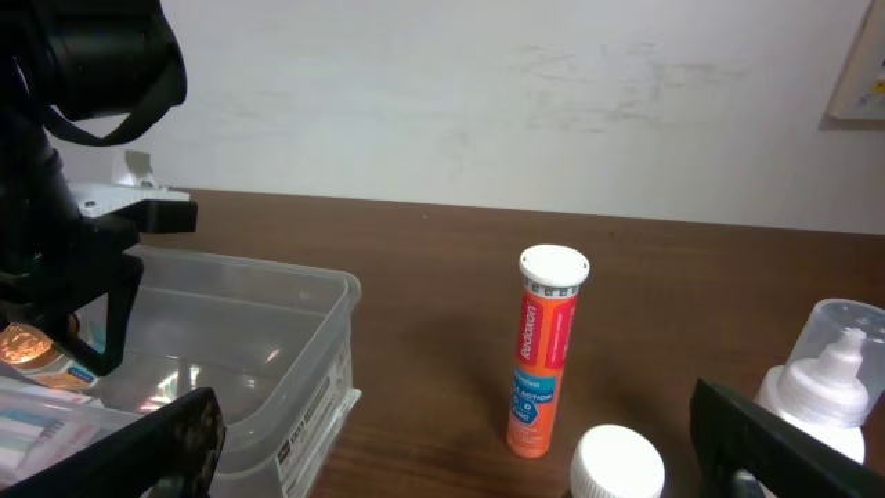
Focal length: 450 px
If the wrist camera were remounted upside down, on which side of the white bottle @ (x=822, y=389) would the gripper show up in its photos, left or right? Right
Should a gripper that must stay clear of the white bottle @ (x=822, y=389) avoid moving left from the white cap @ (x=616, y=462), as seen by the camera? No
